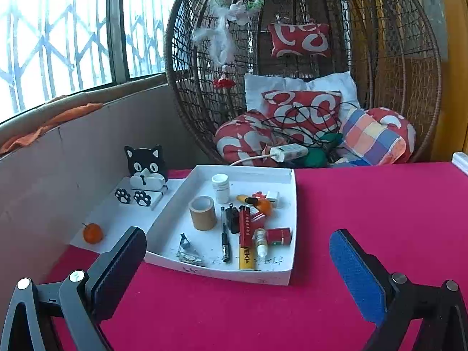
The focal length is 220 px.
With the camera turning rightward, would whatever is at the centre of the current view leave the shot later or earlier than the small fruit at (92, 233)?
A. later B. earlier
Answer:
A
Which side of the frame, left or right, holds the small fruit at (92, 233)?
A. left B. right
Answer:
A
